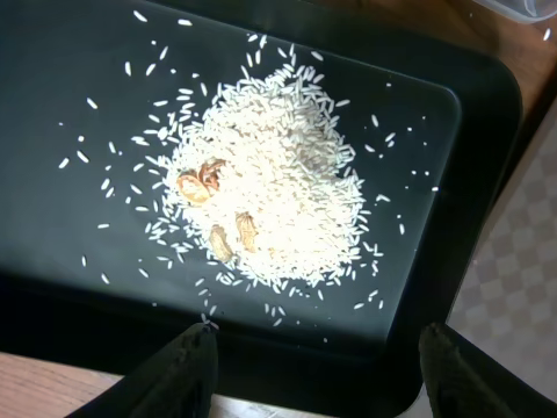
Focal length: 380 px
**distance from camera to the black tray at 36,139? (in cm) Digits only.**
20.7

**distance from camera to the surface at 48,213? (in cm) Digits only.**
21.5

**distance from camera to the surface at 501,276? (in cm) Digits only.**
20.8

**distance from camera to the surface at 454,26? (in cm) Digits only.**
18.3

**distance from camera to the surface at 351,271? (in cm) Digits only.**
21.3

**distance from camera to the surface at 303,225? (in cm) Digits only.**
20.2

